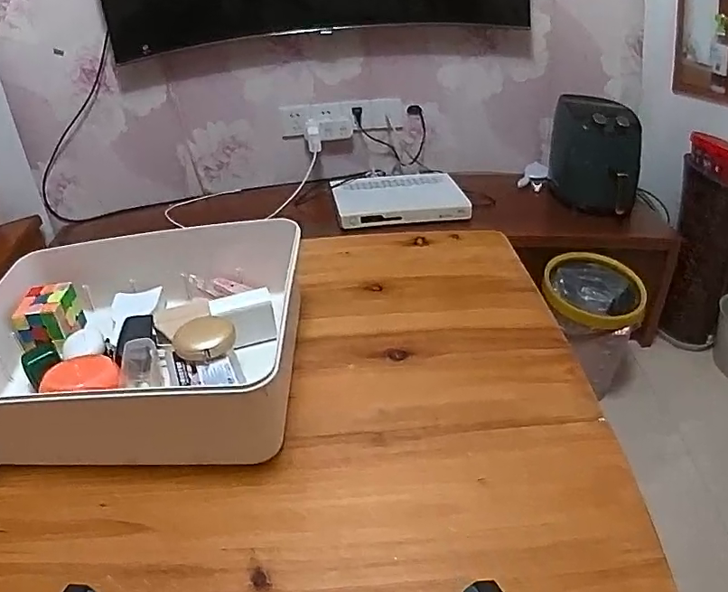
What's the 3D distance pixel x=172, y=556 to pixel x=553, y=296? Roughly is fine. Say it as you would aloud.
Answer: One hundred six centimetres
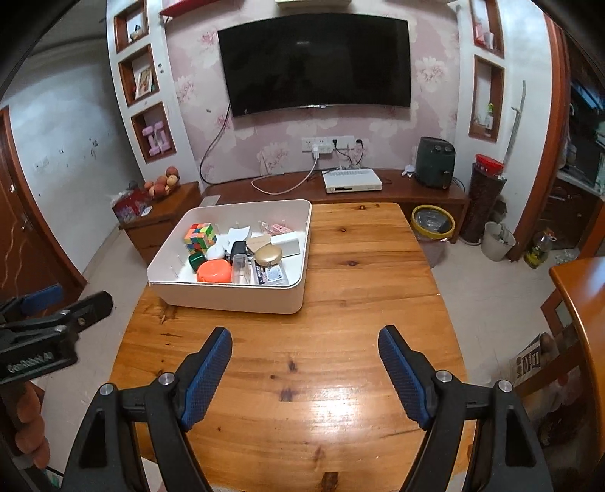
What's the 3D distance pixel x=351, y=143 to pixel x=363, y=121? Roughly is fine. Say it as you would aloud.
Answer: Seventeen centimetres
